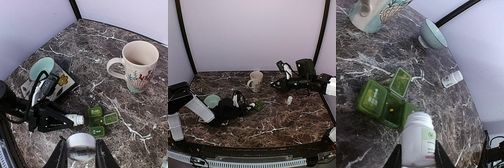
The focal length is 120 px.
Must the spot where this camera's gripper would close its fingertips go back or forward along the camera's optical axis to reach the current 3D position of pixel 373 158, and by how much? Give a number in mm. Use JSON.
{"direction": "back", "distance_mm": 23}

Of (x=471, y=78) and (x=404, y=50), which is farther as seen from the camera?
(x=471, y=78)

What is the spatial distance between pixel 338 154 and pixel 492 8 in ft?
2.833

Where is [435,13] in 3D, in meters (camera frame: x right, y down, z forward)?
(0.098, -0.418, 0.627)

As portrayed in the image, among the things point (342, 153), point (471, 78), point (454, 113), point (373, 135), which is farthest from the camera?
point (471, 78)

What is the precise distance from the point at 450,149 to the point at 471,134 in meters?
0.178

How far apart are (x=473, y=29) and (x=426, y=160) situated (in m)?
0.737

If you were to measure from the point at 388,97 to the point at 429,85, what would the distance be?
14.8cm

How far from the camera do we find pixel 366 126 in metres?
0.126

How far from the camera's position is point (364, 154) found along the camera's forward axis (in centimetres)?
10.7

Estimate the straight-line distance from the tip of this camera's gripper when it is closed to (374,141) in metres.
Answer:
0.063

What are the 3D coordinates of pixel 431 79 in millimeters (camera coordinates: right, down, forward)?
(28, -10, 301)

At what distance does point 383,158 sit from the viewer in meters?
0.120

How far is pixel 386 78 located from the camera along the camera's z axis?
0.186 meters

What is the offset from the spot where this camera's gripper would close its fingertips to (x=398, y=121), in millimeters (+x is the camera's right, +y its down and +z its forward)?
(-26, -7, 52)

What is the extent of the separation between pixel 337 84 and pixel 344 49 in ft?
0.184

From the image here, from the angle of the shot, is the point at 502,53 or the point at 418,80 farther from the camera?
the point at 502,53

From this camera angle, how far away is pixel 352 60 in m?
0.148

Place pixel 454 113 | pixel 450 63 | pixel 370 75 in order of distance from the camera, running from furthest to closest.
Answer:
pixel 450 63, pixel 454 113, pixel 370 75

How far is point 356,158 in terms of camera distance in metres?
0.098

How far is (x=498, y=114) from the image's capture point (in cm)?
56.0

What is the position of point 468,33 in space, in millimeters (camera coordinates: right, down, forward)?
(289, -299, 637)

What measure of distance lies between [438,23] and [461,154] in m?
0.779

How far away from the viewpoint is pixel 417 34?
14.59 inches

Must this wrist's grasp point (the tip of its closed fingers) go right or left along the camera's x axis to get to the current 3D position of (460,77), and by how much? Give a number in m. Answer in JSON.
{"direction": "right", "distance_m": 0.111}

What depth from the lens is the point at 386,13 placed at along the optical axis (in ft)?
0.538

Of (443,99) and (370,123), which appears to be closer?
(370,123)
